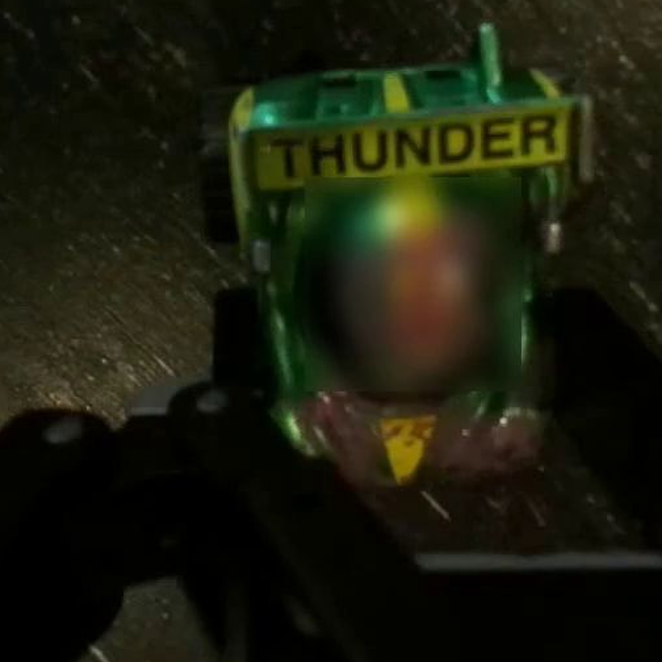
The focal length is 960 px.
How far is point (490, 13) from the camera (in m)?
0.199
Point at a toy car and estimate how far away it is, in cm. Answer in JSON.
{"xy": [394, 177], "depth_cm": 14.4}
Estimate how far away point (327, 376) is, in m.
0.159
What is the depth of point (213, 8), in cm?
20.1
